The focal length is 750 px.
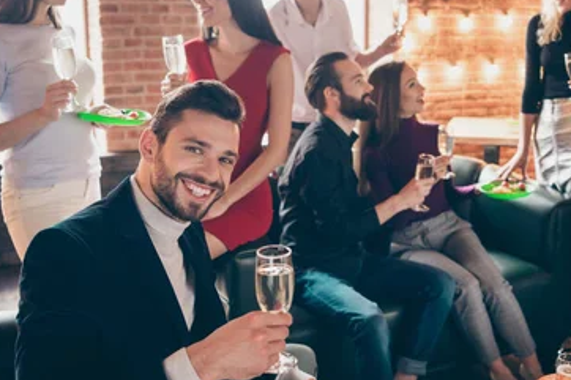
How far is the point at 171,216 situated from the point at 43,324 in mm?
363

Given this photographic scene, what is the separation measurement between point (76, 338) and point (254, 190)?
4.07ft

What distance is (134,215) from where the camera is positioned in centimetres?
158

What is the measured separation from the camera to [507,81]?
6.28 meters

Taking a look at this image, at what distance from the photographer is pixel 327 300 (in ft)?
8.65

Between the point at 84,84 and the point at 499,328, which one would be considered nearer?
the point at 84,84

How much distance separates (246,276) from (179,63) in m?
0.79

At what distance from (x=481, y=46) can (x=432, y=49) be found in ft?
1.68

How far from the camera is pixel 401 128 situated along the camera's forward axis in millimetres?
3196

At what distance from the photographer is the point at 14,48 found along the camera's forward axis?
239 centimetres

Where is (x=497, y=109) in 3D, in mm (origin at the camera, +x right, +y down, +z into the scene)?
(1815, -688, 6304)

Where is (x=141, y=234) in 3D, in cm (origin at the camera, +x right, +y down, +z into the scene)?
(-29, 9, 155)

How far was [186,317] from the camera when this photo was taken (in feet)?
5.78

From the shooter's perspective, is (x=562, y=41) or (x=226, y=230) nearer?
(x=226, y=230)

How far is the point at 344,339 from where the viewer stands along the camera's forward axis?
276 centimetres

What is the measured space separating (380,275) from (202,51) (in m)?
1.06

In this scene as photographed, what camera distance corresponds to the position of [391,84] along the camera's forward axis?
309cm

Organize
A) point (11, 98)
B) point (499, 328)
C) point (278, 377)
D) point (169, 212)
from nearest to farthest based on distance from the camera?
point (169, 212) < point (278, 377) < point (11, 98) < point (499, 328)

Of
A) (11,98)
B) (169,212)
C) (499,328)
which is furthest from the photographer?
(499,328)

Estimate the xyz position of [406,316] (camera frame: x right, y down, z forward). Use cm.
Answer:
(46, 48, 282)

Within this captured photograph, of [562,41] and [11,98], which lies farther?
[562,41]

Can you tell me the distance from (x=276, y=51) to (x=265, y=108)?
0.20 meters

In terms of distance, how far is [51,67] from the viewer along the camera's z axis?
2.46m
